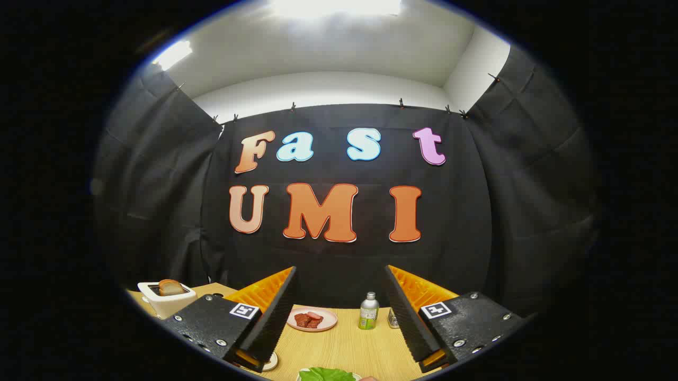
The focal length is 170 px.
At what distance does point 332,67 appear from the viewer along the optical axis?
234.3 cm

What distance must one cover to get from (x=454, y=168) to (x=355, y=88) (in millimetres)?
2289

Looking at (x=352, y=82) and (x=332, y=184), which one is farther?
(x=352, y=82)

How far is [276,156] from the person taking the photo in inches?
38.89

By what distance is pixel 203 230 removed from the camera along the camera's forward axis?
878mm

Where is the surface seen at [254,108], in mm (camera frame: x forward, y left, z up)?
(2186, 1453, 1643)

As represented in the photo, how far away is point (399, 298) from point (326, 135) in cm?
106.3

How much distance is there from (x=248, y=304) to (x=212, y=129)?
5.358 ft

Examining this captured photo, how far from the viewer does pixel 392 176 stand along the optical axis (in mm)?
868

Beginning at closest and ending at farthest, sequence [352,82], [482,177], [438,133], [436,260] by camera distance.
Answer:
[436,260] → [482,177] → [438,133] → [352,82]

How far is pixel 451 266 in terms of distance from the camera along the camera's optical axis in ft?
2.268

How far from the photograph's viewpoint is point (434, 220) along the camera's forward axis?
0.781 metres

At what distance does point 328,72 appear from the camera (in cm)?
243.8

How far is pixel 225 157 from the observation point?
1051 millimetres

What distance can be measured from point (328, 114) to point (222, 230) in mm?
1145

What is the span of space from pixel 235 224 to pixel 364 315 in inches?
34.97

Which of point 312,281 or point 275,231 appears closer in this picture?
point 312,281

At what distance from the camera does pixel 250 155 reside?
1.014 metres

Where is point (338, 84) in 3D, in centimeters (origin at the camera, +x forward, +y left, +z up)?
(227.3, 9.3, 210.5)

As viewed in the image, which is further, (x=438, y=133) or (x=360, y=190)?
(x=438, y=133)

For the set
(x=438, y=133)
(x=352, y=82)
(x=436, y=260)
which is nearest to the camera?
(x=436, y=260)

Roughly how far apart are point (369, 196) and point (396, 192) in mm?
135

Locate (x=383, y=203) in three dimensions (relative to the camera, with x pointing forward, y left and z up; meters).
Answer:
(0.823, -0.187, -0.034)
